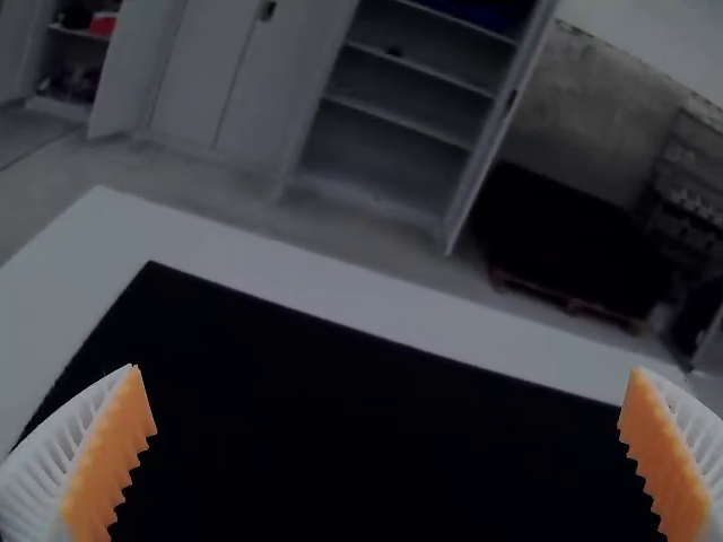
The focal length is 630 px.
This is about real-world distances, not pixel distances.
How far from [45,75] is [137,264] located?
11.804 ft

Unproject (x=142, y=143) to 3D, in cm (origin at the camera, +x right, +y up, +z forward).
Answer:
(-155.4, 85.6, 348.1)

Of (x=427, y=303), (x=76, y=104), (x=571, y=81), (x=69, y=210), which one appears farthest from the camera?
(x=571, y=81)

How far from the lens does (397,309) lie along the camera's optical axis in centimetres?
111.8

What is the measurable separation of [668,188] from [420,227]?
1819 mm

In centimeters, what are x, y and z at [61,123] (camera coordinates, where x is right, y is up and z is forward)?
(-214.6, 102.4, 334.4)

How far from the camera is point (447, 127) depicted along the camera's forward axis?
12.525ft

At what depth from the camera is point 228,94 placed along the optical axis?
11.248ft

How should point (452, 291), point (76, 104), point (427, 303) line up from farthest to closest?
point (76, 104), point (452, 291), point (427, 303)

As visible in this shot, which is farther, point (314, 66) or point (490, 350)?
point (314, 66)

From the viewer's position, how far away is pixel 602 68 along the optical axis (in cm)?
382.7

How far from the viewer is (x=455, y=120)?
3.797m

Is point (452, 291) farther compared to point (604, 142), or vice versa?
point (604, 142)

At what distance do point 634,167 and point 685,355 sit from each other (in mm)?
1426

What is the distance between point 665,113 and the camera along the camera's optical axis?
3.911 metres

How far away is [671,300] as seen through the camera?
379.8cm

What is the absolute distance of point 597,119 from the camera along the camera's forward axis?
3.989m

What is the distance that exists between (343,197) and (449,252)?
79.8 centimetres

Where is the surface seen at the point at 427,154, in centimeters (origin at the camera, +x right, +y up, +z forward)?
(21.2, 81.6, 390.1)

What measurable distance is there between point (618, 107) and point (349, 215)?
2.028 m

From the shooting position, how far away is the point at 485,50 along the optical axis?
11.731ft

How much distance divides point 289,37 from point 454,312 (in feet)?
8.638
